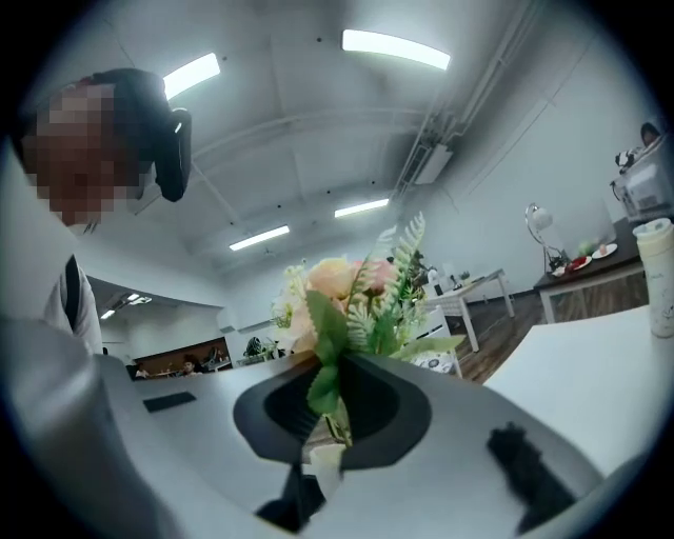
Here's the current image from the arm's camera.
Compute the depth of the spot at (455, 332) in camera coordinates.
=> About 219.9 centimeters.
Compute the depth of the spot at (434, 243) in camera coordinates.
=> About 372.1 centimeters.
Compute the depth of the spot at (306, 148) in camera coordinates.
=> About 210.7 centimeters.
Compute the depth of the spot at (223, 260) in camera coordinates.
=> About 365.1 centimeters.
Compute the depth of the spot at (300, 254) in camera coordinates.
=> About 416.3 centimeters.
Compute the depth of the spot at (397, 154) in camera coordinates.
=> About 267.0 centimeters.
